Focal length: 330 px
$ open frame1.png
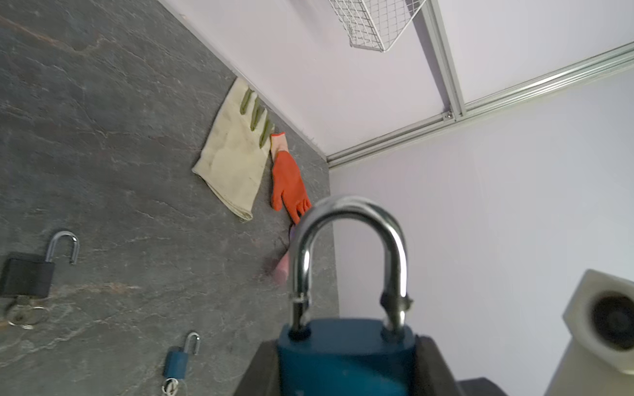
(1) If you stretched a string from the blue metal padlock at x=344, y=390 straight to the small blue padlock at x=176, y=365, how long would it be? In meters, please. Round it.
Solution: 0.38m.
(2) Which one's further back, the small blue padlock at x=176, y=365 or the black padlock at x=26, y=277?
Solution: The small blue padlock.
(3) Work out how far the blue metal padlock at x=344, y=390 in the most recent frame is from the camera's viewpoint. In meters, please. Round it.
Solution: 0.08m.
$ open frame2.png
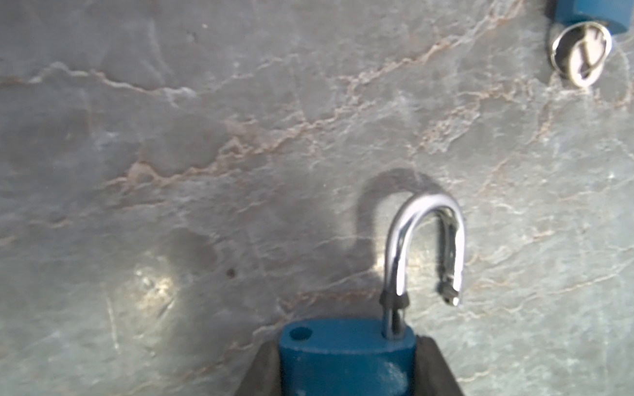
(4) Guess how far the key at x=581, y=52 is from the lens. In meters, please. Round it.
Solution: 0.09m.
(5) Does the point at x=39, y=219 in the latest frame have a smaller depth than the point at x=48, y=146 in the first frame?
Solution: Yes.
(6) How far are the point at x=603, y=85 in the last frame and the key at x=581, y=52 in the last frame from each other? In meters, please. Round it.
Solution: 0.02m.
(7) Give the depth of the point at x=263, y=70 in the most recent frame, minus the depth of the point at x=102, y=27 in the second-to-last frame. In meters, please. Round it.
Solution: -0.34m.
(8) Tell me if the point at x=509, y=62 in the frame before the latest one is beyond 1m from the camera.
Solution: No.
